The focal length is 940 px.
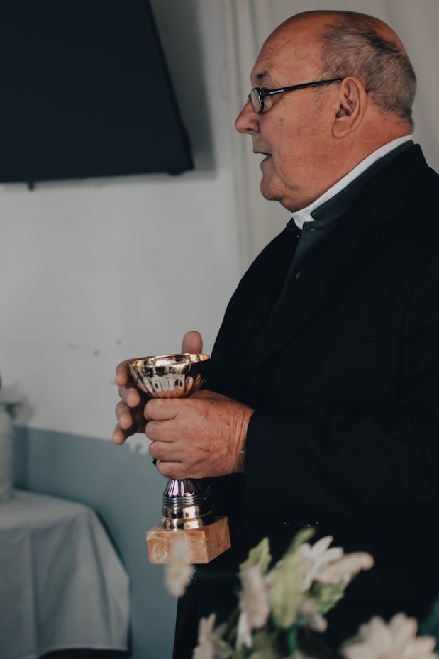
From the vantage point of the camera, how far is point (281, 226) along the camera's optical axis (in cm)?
245

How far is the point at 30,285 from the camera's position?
3327 millimetres

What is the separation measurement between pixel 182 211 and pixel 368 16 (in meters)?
1.35

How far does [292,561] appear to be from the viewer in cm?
73

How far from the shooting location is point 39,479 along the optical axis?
131 inches

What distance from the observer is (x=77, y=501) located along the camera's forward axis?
10.3 ft

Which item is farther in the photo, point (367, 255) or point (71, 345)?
point (71, 345)

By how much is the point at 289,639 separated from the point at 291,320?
2.48ft

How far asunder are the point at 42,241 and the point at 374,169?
1.96 metres

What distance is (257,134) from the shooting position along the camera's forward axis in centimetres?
162

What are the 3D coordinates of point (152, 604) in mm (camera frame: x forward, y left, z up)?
(2893, 208, -846)

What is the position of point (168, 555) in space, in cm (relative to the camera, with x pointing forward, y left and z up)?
(137, 7, -33)

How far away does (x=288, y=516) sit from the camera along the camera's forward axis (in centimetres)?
135

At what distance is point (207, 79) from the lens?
2.74m

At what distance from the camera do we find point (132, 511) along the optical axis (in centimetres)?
296

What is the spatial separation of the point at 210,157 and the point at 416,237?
4.72 feet

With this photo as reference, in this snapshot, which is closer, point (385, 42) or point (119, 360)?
point (385, 42)

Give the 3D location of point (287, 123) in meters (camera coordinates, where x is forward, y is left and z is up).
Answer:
(1.54, -0.11, 0.34)

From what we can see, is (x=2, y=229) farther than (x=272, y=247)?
Yes

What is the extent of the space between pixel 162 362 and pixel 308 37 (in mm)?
585

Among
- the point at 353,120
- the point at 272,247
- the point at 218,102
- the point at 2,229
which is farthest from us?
the point at 2,229

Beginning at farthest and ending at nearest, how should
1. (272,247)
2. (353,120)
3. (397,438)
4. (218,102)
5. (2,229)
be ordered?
(2,229)
(218,102)
(272,247)
(353,120)
(397,438)

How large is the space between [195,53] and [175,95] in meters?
0.13
